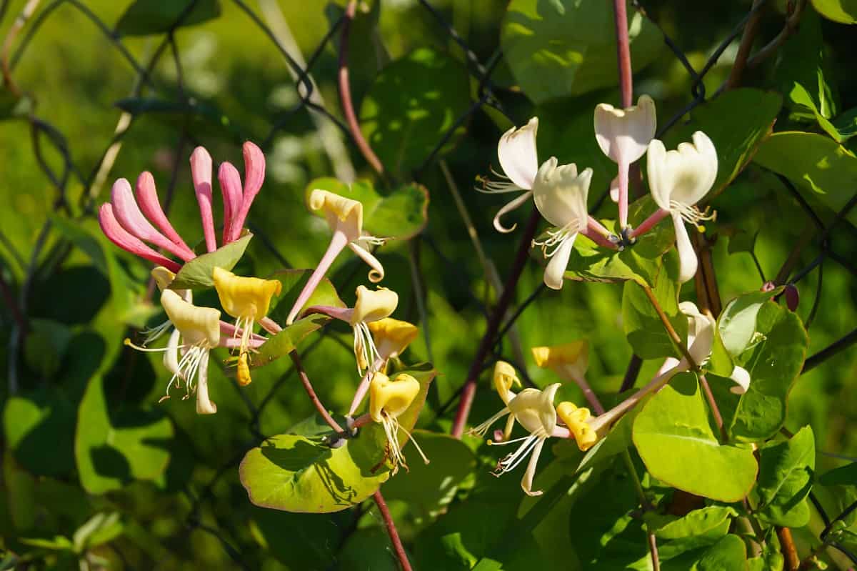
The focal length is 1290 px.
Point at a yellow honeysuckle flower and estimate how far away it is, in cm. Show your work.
Location: (342, 239)
Endpoints: (291, 324), (351, 199)
Size in the image = √((351 - 291)² + (324 - 199)²) = 139 px
Physical size ≈ 4.3 cm
Depth = focal length × physical size / size in the image = 1290 × 4.3 / 139 = 39.9 cm
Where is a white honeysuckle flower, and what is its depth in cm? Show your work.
Location: (682, 189)
Endpoints: (682, 143), (684, 280)
Size in the image = √((684 - 682)² + (280 - 143)²) = 137 px
Physical size ≈ 3.8 cm
Depth = focal length × physical size / size in the image = 1290 × 3.8 / 137 = 35.8 cm
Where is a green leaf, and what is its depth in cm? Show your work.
Location: (324, 464)
Endpoints: (248, 496), (421, 406)
Size in the image = √((421 - 248)² + (496 - 406)²) = 195 px
Physical size ≈ 6.0 cm
Depth = focal length × physical size / size in the image = 1290 × 6.0 / 195 = 39.7 cm
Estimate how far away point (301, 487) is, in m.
0.39
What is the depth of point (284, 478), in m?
0.40
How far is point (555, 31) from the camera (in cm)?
46.0
